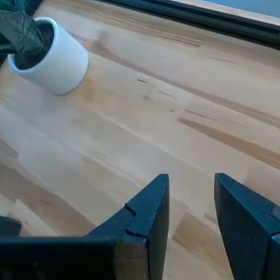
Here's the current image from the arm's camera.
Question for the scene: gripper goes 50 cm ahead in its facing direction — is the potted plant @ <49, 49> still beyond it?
No.
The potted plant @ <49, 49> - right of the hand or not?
No.
